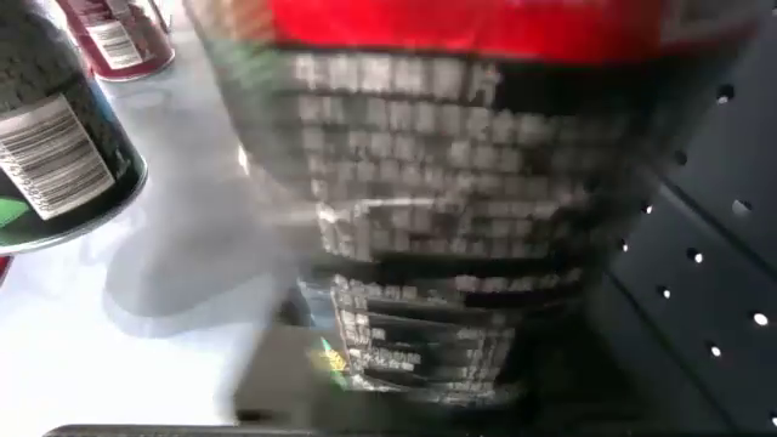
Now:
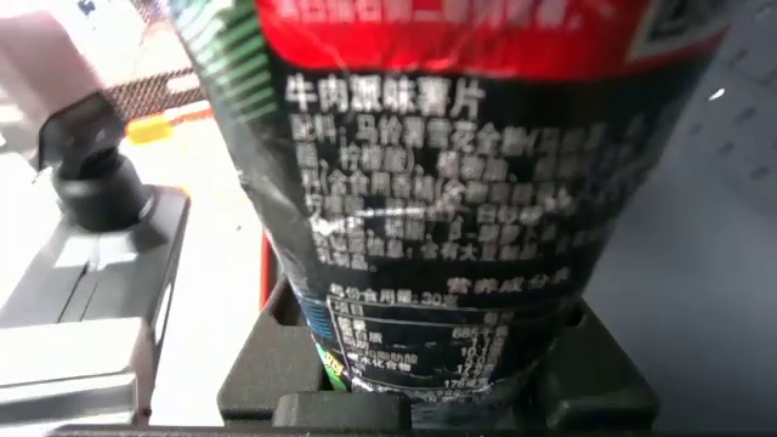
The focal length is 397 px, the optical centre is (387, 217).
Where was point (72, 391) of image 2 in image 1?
out of view
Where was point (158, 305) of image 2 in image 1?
out of view
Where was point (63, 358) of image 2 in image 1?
out of view
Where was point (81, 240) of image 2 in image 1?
out of view
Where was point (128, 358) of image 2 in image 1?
out of view
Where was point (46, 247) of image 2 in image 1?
out of view
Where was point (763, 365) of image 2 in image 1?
out of view
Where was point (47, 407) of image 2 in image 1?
out of view
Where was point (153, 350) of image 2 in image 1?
out of view
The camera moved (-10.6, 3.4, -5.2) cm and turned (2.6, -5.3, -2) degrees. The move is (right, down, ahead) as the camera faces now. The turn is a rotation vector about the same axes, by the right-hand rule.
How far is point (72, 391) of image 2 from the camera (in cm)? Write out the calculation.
Match in image 1: out of view, so can't triangulate
Depth by eye ≈ 32.4 cm
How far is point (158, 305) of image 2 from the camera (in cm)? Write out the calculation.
Match in image 1: out of view, so can't triangulate
Depth by eye ≈ 40.1 cm
